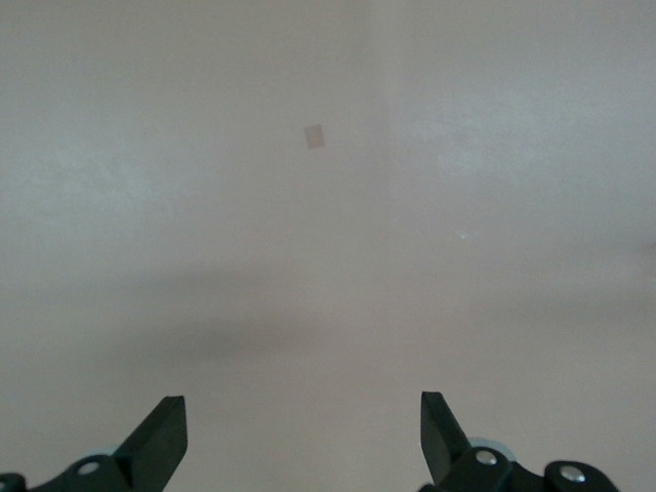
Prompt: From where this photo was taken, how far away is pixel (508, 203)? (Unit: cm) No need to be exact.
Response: 53 centimeters

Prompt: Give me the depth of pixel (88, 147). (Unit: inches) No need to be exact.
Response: 21 inches

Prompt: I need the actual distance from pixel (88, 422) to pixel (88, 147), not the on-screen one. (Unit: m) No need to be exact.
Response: 0.40 meters

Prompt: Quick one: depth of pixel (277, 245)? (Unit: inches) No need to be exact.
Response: 22 inches

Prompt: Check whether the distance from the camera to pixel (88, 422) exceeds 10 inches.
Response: yes

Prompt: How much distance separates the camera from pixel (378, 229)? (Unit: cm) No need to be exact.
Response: 54 centimeters

